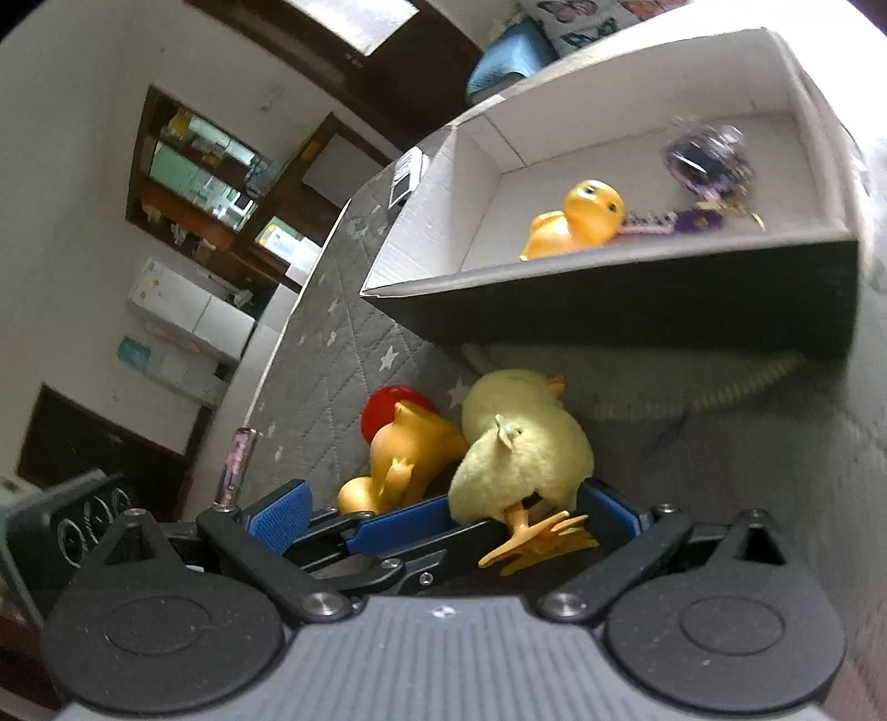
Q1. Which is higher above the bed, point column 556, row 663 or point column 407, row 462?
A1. point column 556, row 663

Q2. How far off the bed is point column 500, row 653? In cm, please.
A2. 12.8

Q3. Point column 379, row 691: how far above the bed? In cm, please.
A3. 14.1

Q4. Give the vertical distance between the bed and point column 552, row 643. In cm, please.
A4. 12.2

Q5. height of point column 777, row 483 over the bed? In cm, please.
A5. 0.0

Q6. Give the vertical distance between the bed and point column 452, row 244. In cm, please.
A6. 2.1

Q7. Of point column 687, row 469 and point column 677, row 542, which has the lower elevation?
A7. point column 687, row 469

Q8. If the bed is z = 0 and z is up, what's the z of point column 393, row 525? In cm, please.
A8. 5.3

